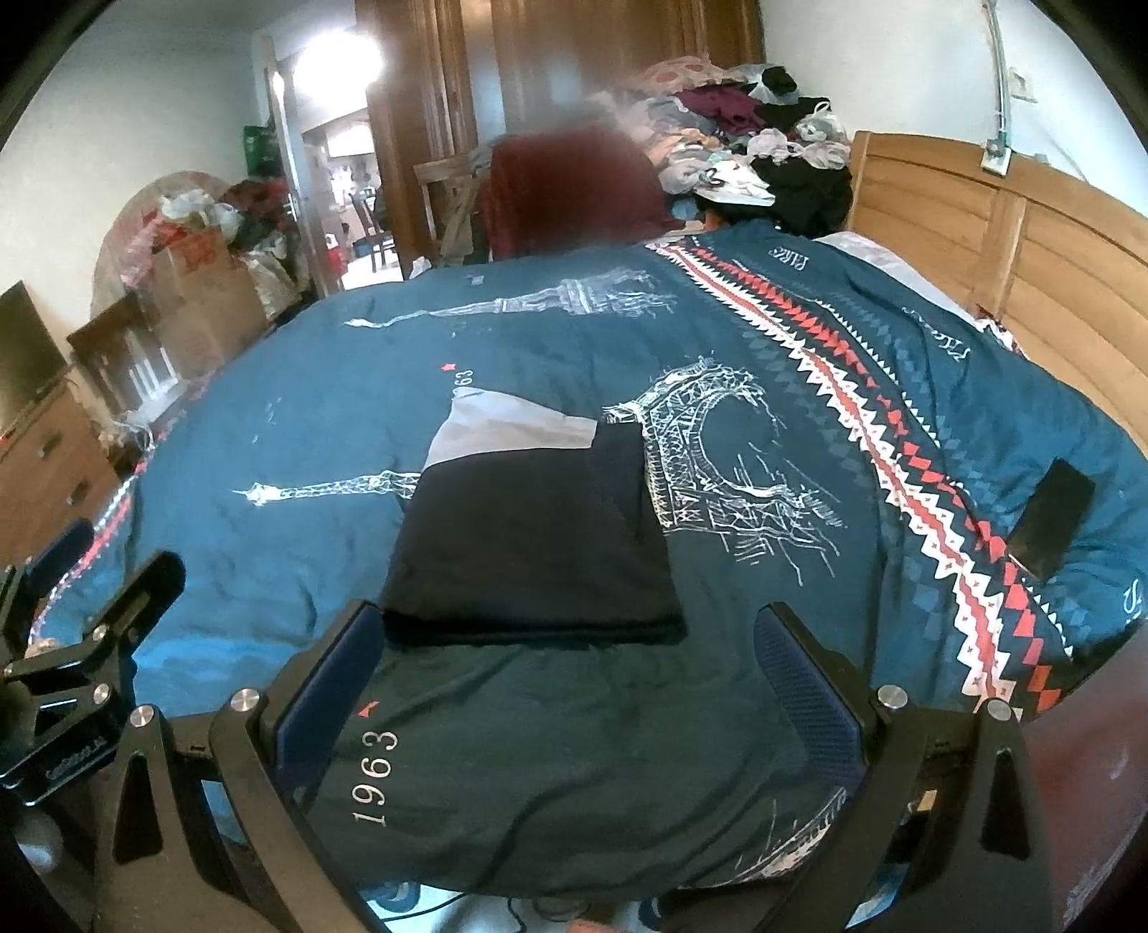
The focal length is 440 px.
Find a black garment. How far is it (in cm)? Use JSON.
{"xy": [516, 545], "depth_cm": 39.2}
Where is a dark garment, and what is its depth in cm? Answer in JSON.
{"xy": [815, 199], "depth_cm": 103.4}
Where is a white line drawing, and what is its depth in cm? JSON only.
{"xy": [775, 516], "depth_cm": 40.6}
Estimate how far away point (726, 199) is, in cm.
118.6
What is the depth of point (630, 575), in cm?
36.8
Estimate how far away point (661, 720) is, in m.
0.294
